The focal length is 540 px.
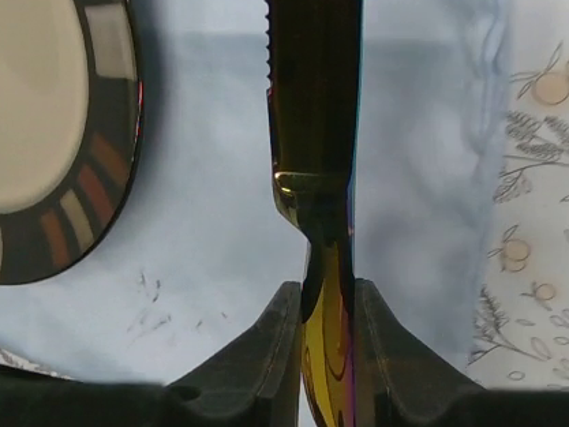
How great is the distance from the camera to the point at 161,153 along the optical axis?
235mm

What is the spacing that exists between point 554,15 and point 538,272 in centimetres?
9.1

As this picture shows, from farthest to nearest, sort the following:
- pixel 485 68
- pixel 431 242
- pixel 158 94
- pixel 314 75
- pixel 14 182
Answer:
1. pixel 14 182
2. pixel 158 94
3. pixel 431 242
4. pixel 485 68
5. pixel 314 75

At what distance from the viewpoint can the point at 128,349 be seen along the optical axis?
28.2 cm

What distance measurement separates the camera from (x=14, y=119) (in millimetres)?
247

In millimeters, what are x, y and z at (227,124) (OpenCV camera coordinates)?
(-22, -35, 218)

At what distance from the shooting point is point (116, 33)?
0.647ft

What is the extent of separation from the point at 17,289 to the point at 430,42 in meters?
0.252

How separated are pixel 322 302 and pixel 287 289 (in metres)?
0.015

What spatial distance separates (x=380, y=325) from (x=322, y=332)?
4.8cm

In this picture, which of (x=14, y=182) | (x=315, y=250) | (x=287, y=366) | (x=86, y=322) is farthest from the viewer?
(x=86, y=322)

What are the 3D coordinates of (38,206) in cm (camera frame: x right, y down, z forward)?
(-11.1, -0.3, 25.4)

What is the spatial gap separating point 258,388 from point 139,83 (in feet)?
0.485

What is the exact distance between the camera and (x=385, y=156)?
0.198 meters

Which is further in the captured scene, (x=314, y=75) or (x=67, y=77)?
(x=67, y=77)

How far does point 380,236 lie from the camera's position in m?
0.211

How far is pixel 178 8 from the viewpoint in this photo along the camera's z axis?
0.207 metres

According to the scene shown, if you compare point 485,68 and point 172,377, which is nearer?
point 485,68

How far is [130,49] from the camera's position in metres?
0.195

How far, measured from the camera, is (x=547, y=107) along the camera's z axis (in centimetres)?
17.2

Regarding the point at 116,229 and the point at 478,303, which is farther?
the point at 116,229

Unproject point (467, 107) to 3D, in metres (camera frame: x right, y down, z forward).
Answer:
(0.063, -0.037, 0.180)

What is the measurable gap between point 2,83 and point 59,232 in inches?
2.68
